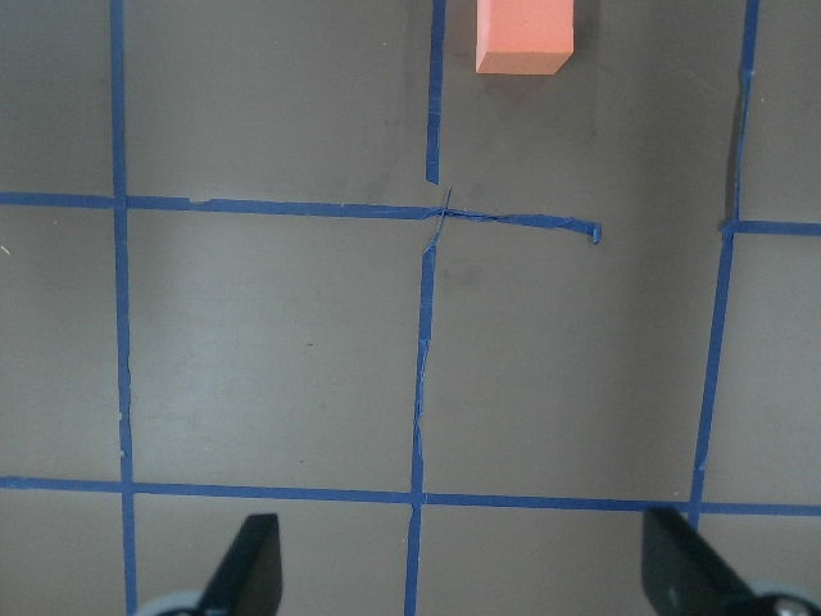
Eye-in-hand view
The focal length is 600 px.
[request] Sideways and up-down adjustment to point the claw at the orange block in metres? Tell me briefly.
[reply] Just 0.058 meters right and 0.215 meters up.
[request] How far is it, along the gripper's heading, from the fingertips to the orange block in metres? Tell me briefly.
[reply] 0.258 meters.
